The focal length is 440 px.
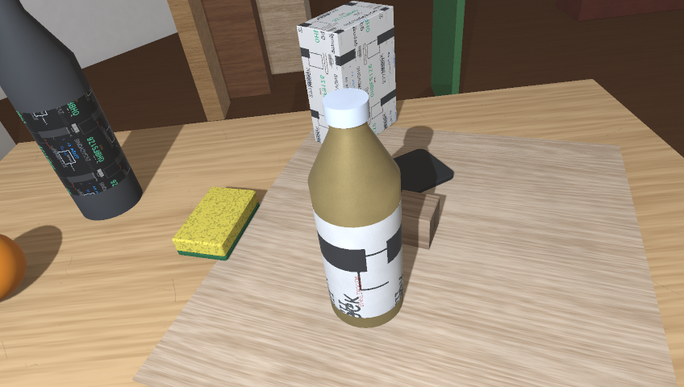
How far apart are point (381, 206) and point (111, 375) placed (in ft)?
0.911

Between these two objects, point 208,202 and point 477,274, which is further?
point 208,202

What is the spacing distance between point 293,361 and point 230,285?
0.363 ft

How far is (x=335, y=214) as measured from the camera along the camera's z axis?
299mm

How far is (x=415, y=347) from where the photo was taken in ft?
1.181

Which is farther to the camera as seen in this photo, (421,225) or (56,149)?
(56,149)

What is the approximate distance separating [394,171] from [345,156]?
4.1cm

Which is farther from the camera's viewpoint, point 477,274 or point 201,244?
point 201,244

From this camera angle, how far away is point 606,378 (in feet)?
1.064

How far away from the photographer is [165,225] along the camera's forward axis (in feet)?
1.702

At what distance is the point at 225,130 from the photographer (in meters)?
0.684

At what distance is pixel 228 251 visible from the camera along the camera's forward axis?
0.461 meters

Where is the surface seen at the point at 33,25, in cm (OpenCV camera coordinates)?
(-30.1, -16.4, 42.5)

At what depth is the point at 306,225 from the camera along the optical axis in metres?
0.489

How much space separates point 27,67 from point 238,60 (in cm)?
217.3

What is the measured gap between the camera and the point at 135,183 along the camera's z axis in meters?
0.558

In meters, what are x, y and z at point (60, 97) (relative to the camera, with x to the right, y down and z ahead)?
(-0.289, -0.099, 0.447)
